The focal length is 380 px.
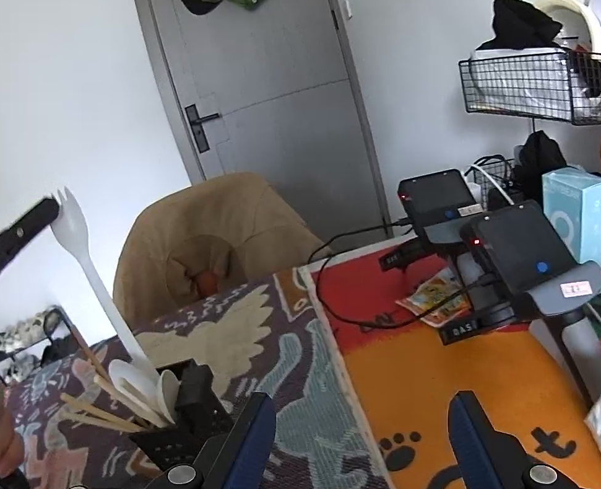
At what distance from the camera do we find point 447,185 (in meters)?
0.435

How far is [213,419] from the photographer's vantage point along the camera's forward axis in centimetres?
25.3

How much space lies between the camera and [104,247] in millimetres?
1737

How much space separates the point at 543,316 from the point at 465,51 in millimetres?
717

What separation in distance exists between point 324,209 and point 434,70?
3.307 ft

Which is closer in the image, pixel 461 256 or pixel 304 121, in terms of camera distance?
pixel 461 256

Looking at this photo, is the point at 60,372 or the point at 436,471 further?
the point at 60,372

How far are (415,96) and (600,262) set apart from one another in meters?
0.907

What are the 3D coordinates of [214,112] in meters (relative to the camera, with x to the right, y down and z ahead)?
(-0.392, -0.588, 1.600)

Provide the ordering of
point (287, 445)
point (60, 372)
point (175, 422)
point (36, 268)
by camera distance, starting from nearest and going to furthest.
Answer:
1. point (175, 422)
2. point (287, 445)
3. point (60, 372)
4. point (36, 268)

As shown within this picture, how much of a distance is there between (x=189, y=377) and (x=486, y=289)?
0.293 metres

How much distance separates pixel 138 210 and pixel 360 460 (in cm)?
169.4

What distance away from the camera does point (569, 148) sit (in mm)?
487

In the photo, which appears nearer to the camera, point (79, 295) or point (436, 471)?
point (436, 471)

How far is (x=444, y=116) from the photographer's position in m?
0.946

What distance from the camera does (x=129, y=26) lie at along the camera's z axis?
1.392 metres

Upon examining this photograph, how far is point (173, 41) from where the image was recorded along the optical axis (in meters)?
1.452

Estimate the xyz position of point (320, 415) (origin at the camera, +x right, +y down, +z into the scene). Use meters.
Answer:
(0.016, 0.156, 0.327)

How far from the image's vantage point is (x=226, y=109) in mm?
1601

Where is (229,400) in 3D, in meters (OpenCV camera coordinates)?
(-0.082, 0.167, 0.390)

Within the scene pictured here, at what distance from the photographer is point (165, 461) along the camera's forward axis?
0.229 m

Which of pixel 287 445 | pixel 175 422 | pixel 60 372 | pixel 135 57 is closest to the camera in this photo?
pixel 175 422

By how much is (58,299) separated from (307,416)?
198.6 centimetres
